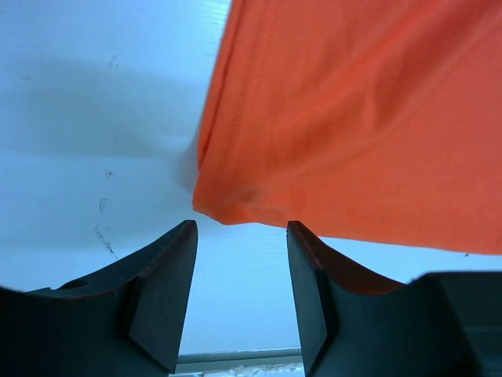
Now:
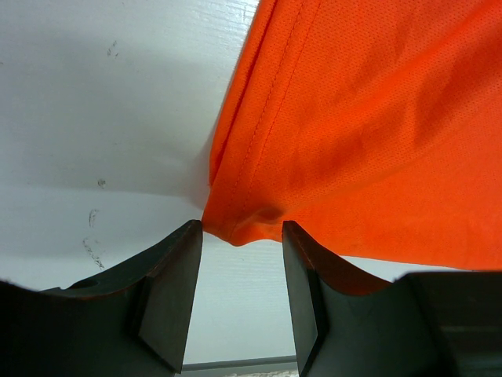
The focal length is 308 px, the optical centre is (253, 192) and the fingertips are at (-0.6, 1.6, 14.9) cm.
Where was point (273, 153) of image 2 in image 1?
[251, 141]
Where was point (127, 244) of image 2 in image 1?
[134, 231]
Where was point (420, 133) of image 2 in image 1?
[380, 117]
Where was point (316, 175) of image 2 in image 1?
[290, 158]
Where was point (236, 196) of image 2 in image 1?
[221, 179]
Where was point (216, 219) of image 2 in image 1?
[205, 200]
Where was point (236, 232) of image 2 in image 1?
[223, 210]
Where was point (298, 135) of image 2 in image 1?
[271, 124]
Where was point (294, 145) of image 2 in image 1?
[269, 133]
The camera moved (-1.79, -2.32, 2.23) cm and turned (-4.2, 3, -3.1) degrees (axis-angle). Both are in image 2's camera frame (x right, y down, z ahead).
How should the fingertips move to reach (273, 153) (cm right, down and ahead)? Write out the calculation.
Match in image 1: (251, 141)
Lens distortion: small
Without the rotation = (251, 141) rotated by (4.2, -3, 3.1) degrees = (238, 117)
Disparity in y = 117 - 153 = -36 px
Pixels from centre = 117 - 192 = -75 px
Depth = (focal length * move down - pixels from centre * move ahead) / disparity = (308 * (-2.32) - (-75) * 2.23) / (-36) = (-714.56 - (-167.25)) / (-36) = -547.31 / (-36) = 15.2 cm
Right of the camera = (x - centre x) * depth / focal length = (273 - 253) * 15.2 / 308 = 1.0 cm
Down from the camera = (y - centre y) * depth / focal length = (153 - 192) * 15.2 / 308 = -1.9 cm
Offset = (right, down, depth) - fingertips = (1.0, -1.9, 15.2) - (-0.6, 1.6, 14.9) = (1.6, -3.5, 0.3) cm
Would the fingertips close on that exact spot? no
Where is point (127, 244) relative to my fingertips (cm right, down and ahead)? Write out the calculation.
Match in image 1: (134, 231)
Lens distortion: small
Without the rotation = (134, 231) rotated by (4.2, -3, 3.1) degrees = (114, 202)
Disparity in y = 202 - 244 = -42 px
Pixels from centre = 202 - 192 = 10 px
Depth = (focal length * move down - pixels from centre * move ahead) / disparity = (308 * (-2.32) - 10 * 2.23) / (-42) = (-714.56 - 22.3) / (-42) = -736.86 / (-42) = 17.5 cm
Right of the camera = (x - centre x) * depth / focal length = (127 - 253) * 17.5 / 308 = -7.2 cm
Down from the camera = (y - centre y) * depth / focal length = (244 - 192) * 17.5 / 308 = 3.0 cm
Offset = (right, down, depth) - fingertips = (-7.2, 3.0, 17.5) - (-0.6, 1.6, 14.9) = (-6.6, 1.4, 2.6) cm
Would the fingertips close on that exact spot? no
